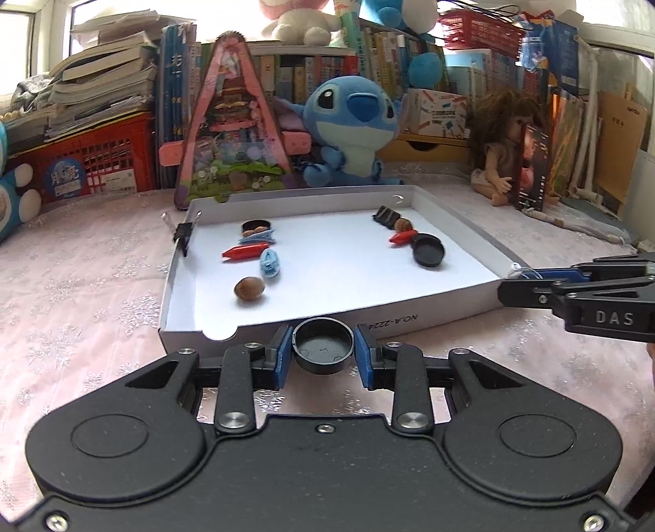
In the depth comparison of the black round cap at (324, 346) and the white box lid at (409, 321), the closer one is the black round cap.
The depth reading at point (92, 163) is 0.392 meters.
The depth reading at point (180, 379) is 0.075 meters.
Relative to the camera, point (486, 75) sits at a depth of 0.512 meters.
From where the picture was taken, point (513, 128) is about 0.459 meters away.
